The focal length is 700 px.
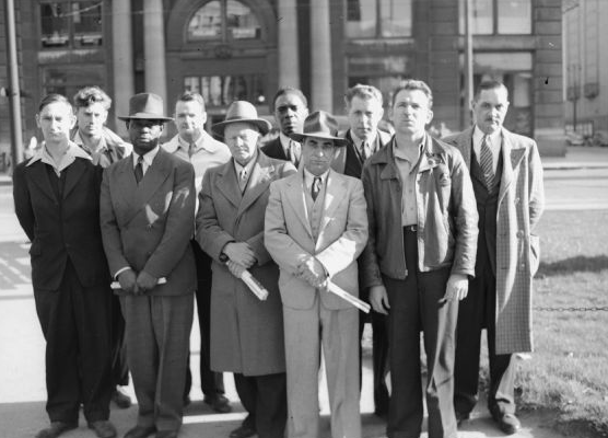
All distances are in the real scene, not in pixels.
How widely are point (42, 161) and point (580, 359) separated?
454cm

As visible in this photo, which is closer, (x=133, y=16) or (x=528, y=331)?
(x=528, y=331)

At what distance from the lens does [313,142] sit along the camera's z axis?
14.8 feet

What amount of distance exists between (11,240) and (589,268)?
9.80 meters

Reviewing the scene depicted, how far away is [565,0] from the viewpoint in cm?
3326

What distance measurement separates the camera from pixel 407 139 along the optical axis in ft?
15.1

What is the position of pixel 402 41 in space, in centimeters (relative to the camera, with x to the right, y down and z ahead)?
(437, -785, 3097)

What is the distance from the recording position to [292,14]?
3054 cm

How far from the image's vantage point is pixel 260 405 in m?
4.68

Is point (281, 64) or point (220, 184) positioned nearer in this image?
point (220, 184)

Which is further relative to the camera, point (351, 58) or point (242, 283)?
point (351, 58)

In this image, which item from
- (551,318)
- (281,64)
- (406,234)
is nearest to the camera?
(406,234)

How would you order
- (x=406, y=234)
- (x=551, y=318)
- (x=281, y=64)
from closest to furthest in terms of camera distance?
1. (x=406, y=234)
2. (x=551, y=318)
3. (x=281, y=64)

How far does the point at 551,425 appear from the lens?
15.7 feet

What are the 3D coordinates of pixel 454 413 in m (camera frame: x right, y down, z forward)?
(1.00, 1.30, 4.66)

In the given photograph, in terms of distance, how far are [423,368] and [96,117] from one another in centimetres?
349

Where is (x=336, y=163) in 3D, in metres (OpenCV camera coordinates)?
(0.24, -0.41, 5.26)

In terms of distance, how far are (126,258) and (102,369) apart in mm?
868

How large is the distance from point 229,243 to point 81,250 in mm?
1092

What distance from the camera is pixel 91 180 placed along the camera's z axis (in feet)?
16.3

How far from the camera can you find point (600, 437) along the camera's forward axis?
4.53 metres

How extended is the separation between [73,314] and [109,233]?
0.68 m

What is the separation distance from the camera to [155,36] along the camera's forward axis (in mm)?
30589
